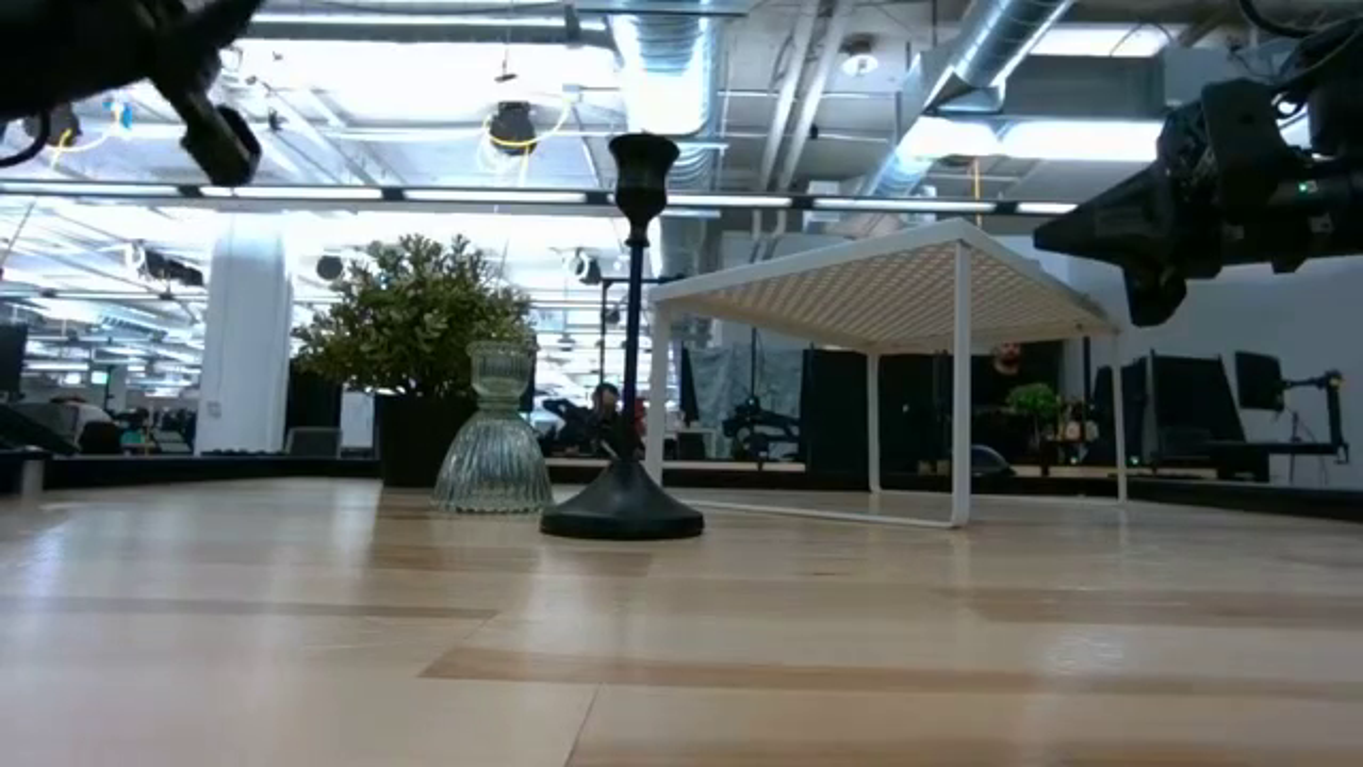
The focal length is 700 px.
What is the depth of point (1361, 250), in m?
0.400
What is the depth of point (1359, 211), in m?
0.385
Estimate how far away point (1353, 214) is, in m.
0.386
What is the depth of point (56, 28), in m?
0.338
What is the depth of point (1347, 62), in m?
0.399
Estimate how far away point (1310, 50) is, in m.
0.419
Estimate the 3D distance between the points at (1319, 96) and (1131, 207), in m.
0.118
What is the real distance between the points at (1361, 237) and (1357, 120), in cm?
6.7
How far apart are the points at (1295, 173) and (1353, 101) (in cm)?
5.1
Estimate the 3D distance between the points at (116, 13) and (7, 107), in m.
0.076
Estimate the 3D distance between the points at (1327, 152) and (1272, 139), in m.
0.139
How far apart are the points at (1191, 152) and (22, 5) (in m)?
0.653
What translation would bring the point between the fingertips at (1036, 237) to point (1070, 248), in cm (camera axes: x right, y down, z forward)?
1.5, 1.0, -1.4
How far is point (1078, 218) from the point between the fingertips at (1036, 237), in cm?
2.7
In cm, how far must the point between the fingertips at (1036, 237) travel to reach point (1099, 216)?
3.8
